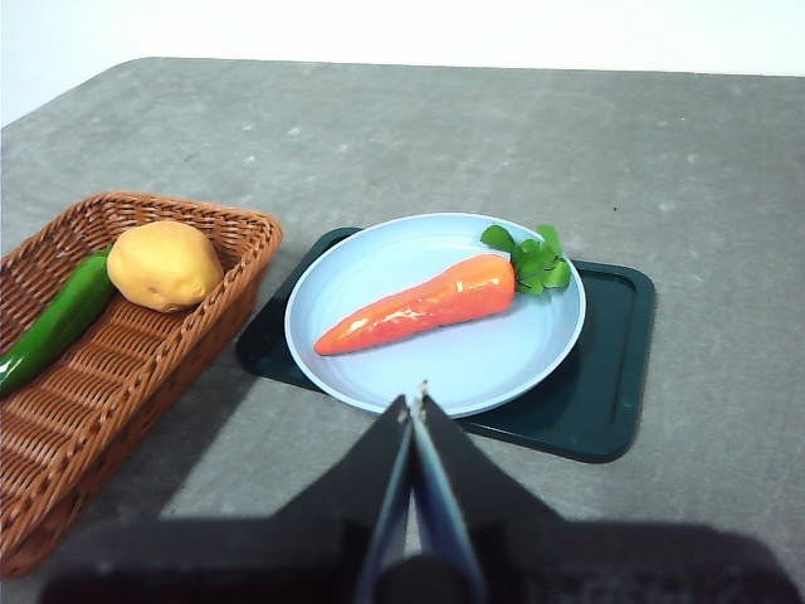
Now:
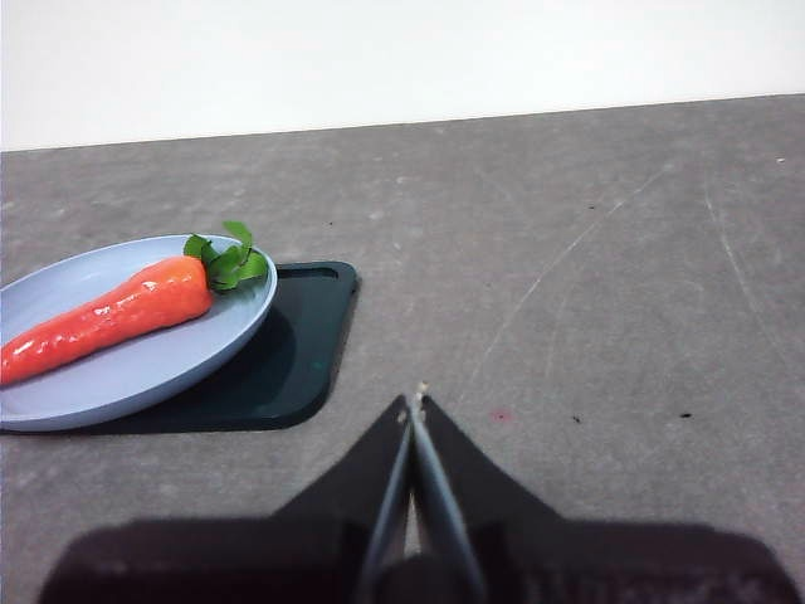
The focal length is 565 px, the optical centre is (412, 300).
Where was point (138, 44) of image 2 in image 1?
out of view
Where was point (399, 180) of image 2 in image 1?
[690, 159]
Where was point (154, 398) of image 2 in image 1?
[479, 409]
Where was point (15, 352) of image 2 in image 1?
[352, 328]
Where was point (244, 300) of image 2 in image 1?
[539, 301]
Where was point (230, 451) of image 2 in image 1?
[543, 474]
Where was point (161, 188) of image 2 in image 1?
[432, 131]
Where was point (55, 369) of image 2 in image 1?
[378, 343]
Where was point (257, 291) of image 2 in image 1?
[553, 295]
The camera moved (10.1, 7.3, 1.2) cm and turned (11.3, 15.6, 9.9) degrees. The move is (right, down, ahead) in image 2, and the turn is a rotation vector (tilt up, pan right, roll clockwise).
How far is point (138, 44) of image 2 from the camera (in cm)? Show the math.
Match in image 1: out of view, so can't triangulate
Estimated depth ~ 71.2 cm
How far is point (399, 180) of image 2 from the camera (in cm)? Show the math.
Match in image 1: (690, 159)
Lens distortion: small
Without the rotation = (690, 159) rotated by (-11.3, -15.6, -9.9) degrees = (497, 252)
Shift in x = 497 - 399 = 98 px
Pixels from centre = 497 - 412 = 85 px
Depth = (focal length * move right - pixels from centre * move ahead) / shift = (565 * 10.1 - 85 * 1.2) / 98 = (5706.5 - 102) / 98 = 5604.5 / 98 = 57.2 cm
